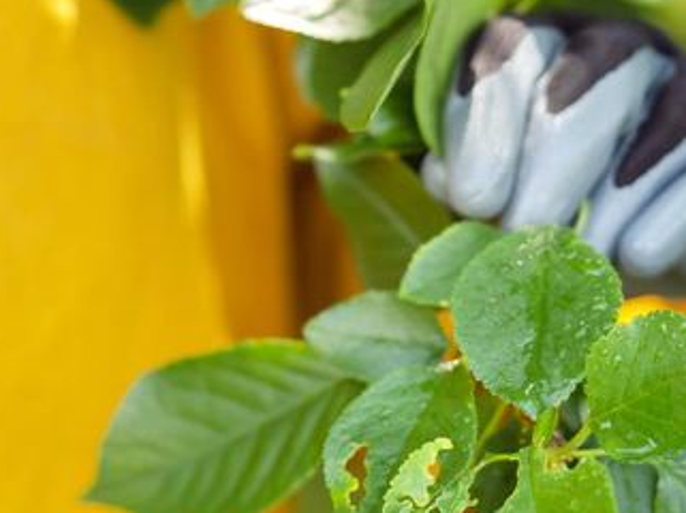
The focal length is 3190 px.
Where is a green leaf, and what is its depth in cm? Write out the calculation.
Position in the image: (219, 434)
Edge pixels: (88, 499), (347, 375)
Size in pixels = √((347 − 88)² + (499 − 375)²) = 287 px
Physical size ≈ 7.7 cm
Distance from the camera = focal length × physical size ÷ size in pixels = 3190 × 7.7 ÷ 287 = 85.6 cm
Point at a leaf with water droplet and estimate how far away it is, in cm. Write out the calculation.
Position in the image: (535, 313)
Edge pixels: (503, 396), (567, 229)
Size in pixels = √((567 − 503)² + (396 − 229)²) = 179 px
Physical size ≈ 4.1 cm
Distance from the camera = focal length × physical size ÷ size in pixels = 3190 × 4.1 ÷ 179 = 73.1 cm
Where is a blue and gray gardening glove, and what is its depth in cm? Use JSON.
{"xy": [614, 148], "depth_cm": 84.7}
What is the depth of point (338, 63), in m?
0.879
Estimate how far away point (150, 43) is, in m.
0.970
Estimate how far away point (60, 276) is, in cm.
91.7
